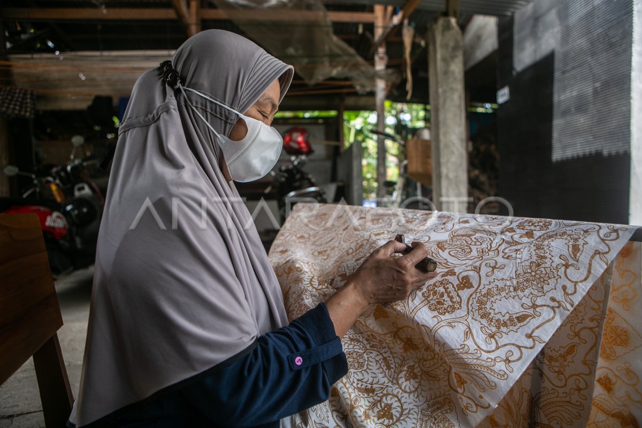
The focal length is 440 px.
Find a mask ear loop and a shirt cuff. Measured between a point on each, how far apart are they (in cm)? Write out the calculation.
Mask ear loop: at (213, 100), depth: about 80.0 cm
Shirt cuff: at (322, 344), depth: about 69.8 cm
Offset across the image: about 46.0 cm
Depth offset = 80.0 - 69.8 = 10.2 cm
Distance = sqrt(offset across the image^2 + depth offset^2) = sqrt(46.0^2 + 10.2^2) = 47.1 cm
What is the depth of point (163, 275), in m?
0.643
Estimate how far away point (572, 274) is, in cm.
68.7
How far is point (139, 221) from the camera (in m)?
0.674
